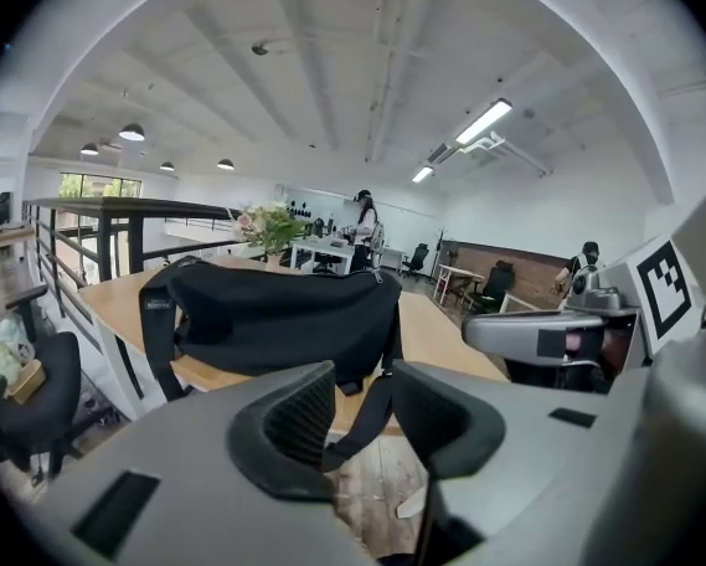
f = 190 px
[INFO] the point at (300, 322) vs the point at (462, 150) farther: the point at (462, 150)
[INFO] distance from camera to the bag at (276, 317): 0.30 metres
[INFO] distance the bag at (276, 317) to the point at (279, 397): 0.25 metres
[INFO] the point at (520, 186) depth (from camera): 2.43 metres
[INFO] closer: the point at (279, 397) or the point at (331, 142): the point at (279, 397)
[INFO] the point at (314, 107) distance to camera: 2.99 metres
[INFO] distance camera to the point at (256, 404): 0.06 metres
